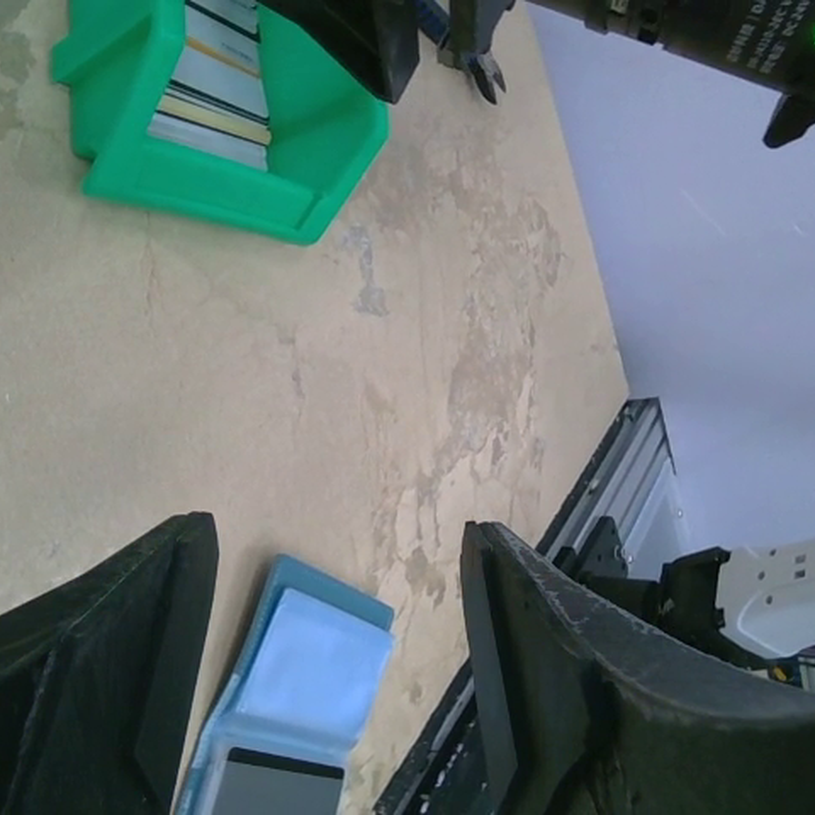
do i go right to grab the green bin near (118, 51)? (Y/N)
N
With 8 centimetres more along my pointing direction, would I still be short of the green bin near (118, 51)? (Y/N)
Y
